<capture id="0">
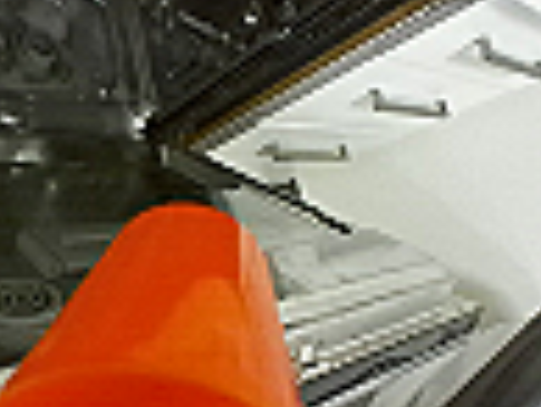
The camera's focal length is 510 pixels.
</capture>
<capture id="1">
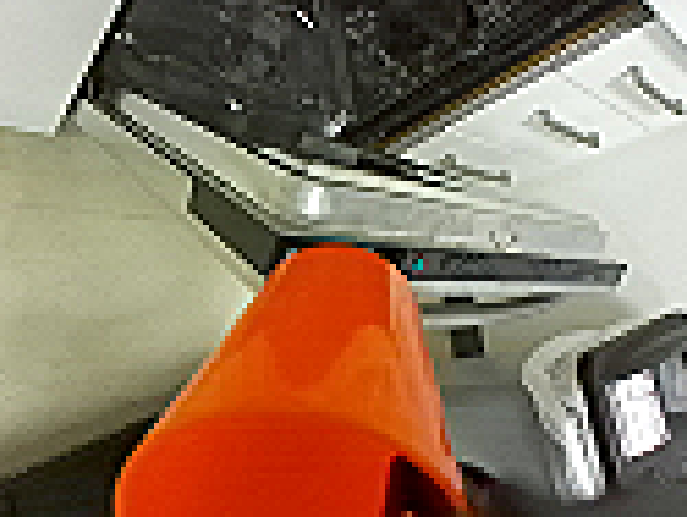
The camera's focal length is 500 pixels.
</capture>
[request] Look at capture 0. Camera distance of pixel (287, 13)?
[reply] Somewhere near 30.7 inches.
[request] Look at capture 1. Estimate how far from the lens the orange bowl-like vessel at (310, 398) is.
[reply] Maybe 4.0 inches.
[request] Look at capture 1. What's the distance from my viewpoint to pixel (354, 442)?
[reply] It's about 3.9 inches away.
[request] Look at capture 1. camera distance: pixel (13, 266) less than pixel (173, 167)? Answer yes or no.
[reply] no
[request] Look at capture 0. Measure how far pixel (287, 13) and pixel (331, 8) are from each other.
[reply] Around 2.8 inches.
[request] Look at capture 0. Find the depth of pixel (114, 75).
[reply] Its depth is about 40.9 inches.
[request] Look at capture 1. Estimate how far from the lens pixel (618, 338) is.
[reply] Pixel (618, 338) sits about 32.1 inches away.
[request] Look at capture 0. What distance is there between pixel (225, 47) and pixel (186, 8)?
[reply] Estimated: 5.2 inches.
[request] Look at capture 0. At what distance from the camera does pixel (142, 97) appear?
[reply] Somewhere near 40.7 inches.
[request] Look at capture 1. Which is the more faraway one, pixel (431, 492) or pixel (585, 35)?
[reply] My answer is pixel (585, 35).
